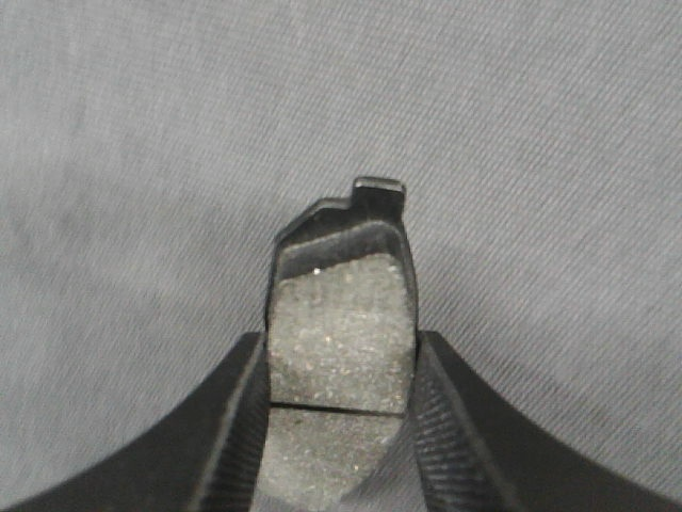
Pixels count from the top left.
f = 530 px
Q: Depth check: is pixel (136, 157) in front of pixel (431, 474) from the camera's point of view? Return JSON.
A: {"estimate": false}
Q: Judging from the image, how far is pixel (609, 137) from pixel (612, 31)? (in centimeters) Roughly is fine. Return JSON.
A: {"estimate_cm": 3}
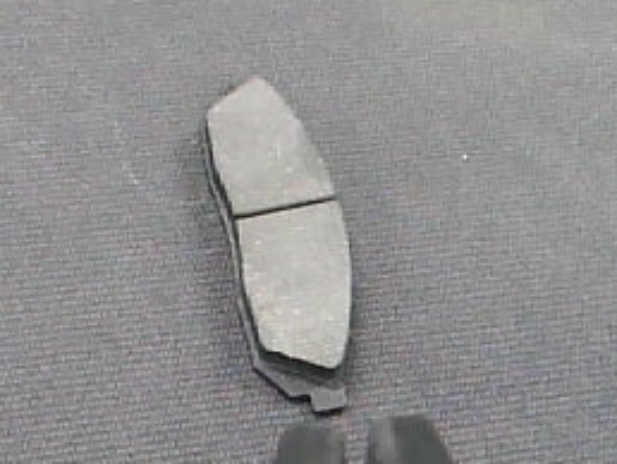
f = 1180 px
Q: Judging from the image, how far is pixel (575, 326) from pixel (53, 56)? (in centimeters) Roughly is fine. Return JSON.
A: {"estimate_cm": 19}
